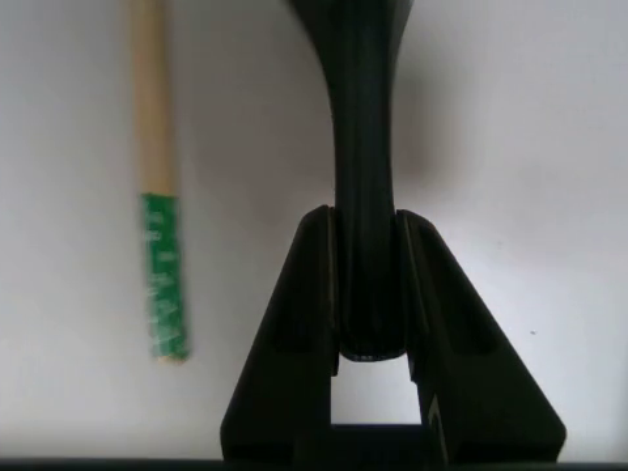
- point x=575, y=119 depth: 0.17 m
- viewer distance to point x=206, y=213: 0.19 m
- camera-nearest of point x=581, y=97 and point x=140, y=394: point x=581, y=97
